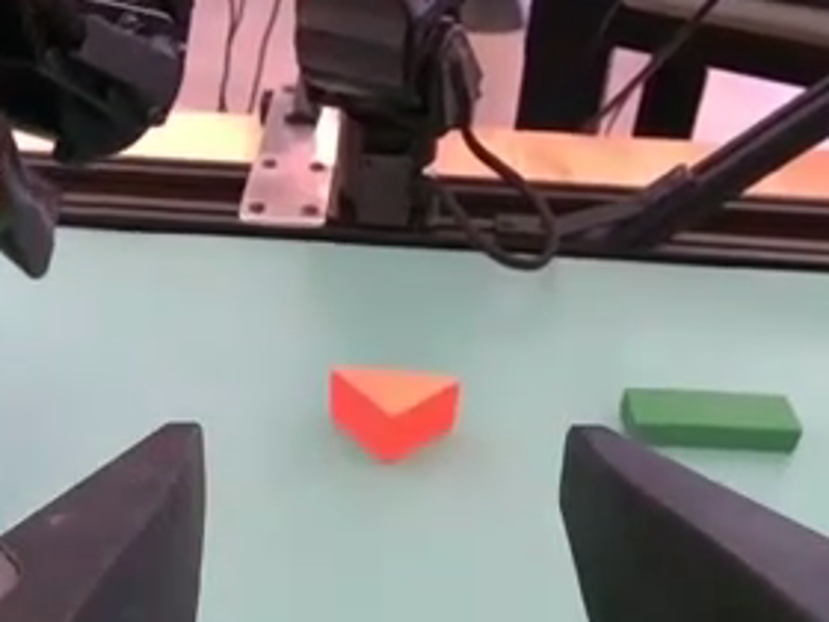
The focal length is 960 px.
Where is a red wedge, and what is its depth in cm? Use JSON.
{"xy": [395, 407], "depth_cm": 42.1}
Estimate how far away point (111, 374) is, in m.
0.478
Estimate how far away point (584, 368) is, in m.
0.483
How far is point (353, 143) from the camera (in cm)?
54.9
